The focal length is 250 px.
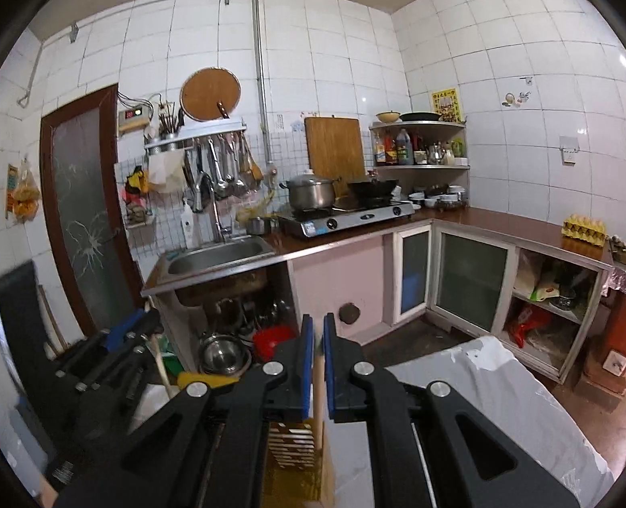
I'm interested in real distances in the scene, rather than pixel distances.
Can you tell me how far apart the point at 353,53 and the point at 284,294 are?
1849 millimetres

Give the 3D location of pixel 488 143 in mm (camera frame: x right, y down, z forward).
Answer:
(1234, -781, 1289)

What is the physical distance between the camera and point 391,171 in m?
1.78

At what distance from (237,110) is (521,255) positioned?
68.85 inches

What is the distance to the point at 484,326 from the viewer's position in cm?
112.2

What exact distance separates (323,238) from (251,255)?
0.33 metres

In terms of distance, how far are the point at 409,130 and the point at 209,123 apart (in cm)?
138.9

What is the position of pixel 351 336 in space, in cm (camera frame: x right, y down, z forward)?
(22.6, 48.1, 137.8)

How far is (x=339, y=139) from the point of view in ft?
5.15

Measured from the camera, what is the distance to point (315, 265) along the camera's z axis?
1124mm

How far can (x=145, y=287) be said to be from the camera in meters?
0.80

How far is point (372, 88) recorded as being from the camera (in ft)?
5.25

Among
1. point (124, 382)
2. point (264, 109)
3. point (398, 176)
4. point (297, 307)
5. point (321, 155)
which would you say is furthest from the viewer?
point (398, 176)

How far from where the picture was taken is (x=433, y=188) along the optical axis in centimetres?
175.4

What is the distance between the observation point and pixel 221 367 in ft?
3.49

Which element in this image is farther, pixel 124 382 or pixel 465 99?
pixel 465 99

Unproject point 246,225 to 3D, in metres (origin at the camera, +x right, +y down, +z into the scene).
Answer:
(-0.391, -0.169, 1.413)

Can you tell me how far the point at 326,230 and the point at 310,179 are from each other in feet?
0.88

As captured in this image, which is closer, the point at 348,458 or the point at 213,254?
the point at 348,458

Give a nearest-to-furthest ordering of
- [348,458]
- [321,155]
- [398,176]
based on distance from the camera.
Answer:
1. [348,458]
2. [321,155]
3. [398,176]

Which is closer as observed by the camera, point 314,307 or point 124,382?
point 124,382

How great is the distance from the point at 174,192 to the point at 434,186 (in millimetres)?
1860

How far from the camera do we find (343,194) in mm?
1525
